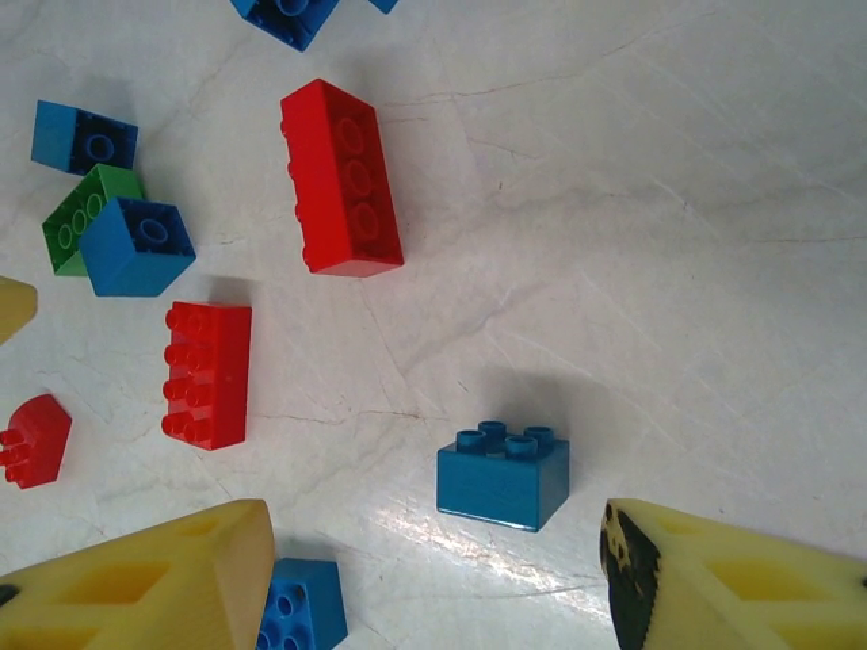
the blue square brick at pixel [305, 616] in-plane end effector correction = left 5 centimetres; down 12 centimetres
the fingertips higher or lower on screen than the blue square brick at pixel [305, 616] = higher
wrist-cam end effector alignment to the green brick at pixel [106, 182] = left 16 centimetres; up 2 centimetres
